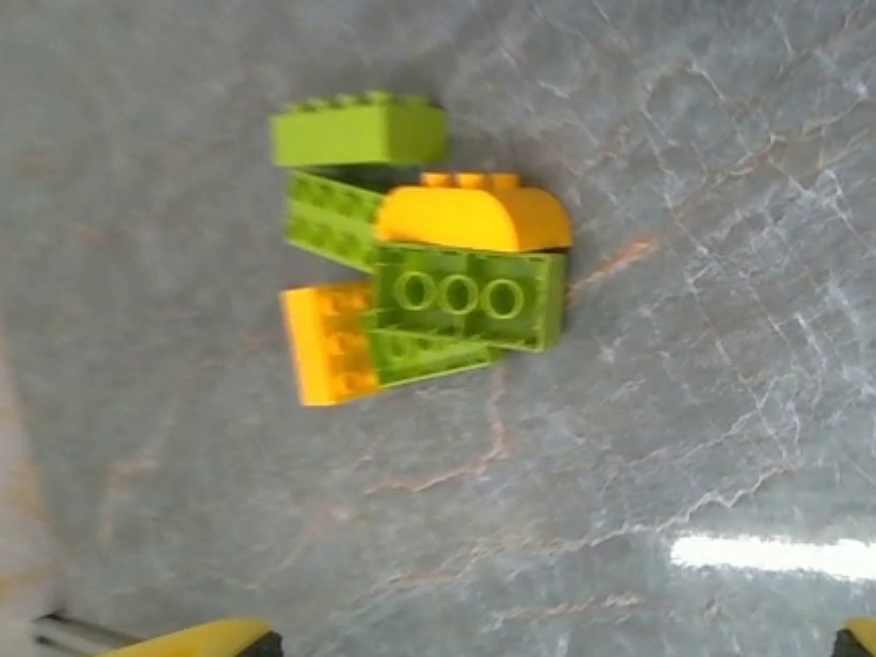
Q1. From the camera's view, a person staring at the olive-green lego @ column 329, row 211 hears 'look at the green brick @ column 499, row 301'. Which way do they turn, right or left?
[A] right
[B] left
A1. [A] right

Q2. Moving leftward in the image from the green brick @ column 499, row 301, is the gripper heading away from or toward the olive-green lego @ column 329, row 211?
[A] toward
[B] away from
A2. [A] toward

